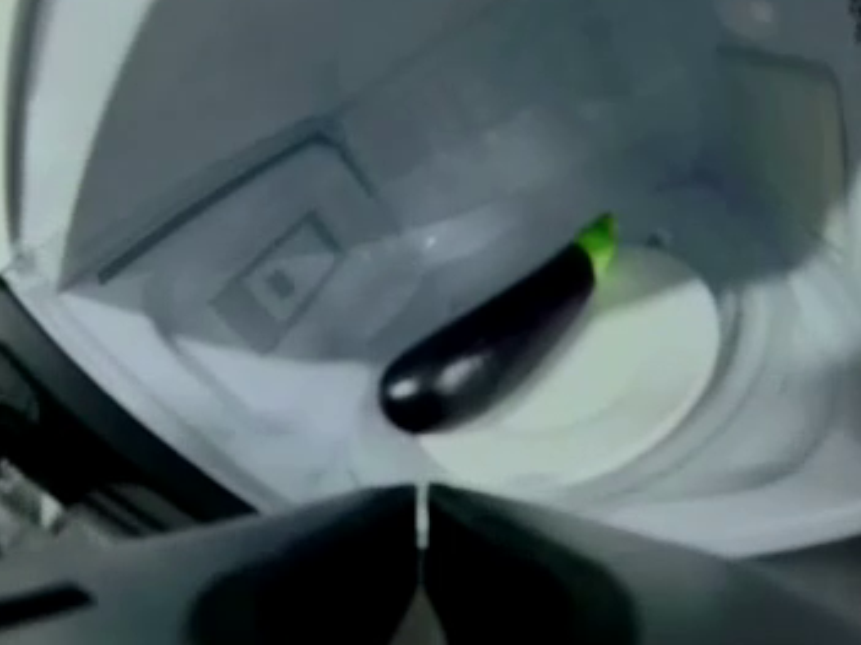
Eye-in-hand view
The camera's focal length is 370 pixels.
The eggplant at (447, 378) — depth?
150 mm
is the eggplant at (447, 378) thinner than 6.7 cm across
Yes
